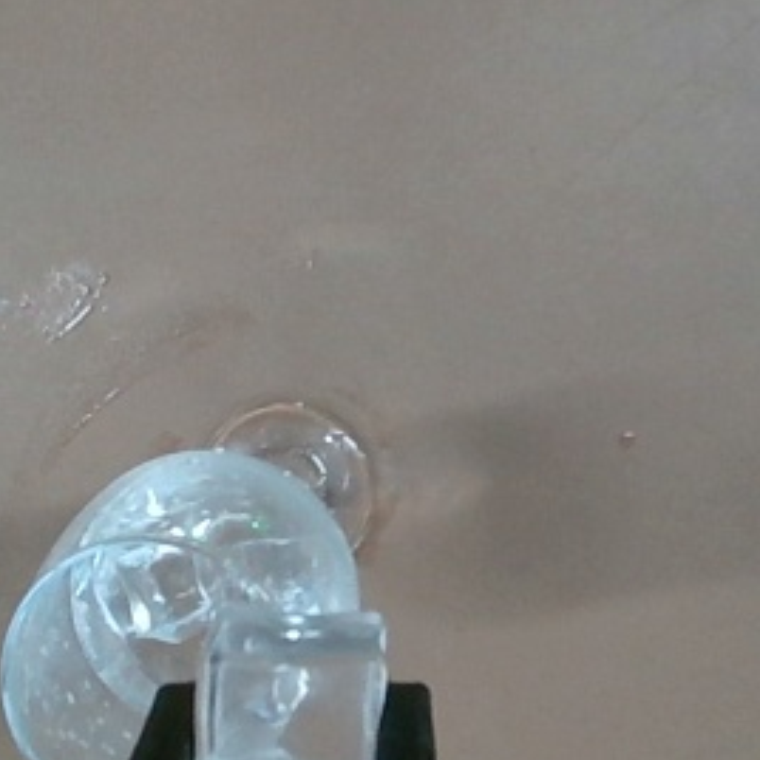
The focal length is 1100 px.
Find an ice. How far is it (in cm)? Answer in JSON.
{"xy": [290, 687], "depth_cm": 14.8}
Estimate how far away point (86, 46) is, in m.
0.41
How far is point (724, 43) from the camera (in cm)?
39.7
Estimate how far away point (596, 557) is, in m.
0.41
